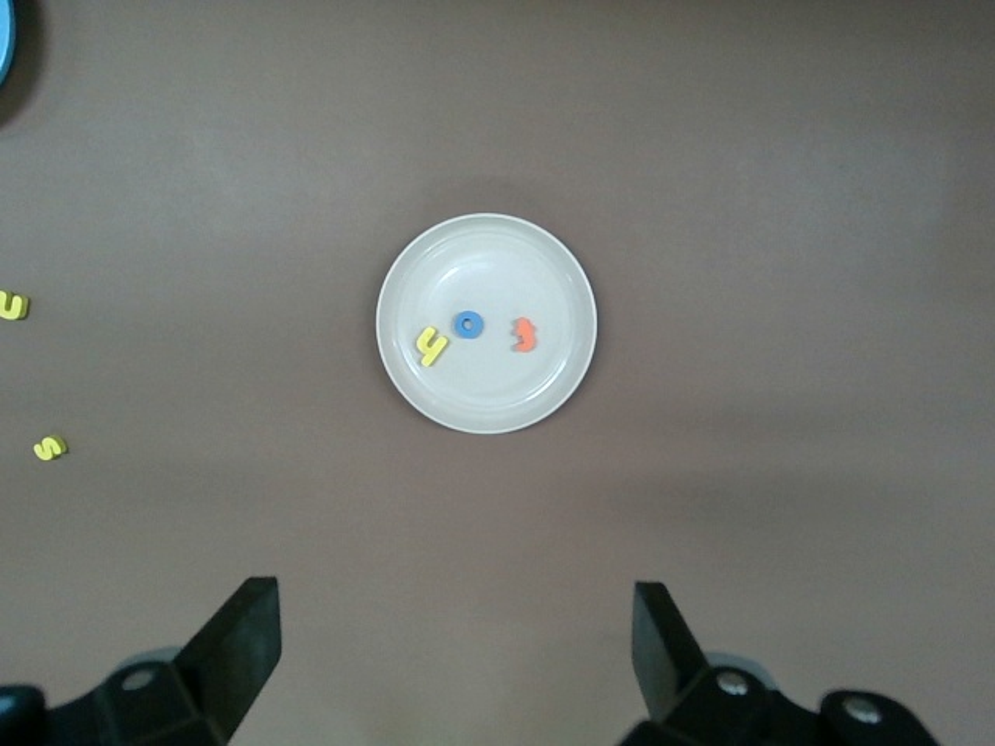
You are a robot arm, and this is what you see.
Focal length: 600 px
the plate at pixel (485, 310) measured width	197 millimeters
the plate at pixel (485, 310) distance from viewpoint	557 millimeters
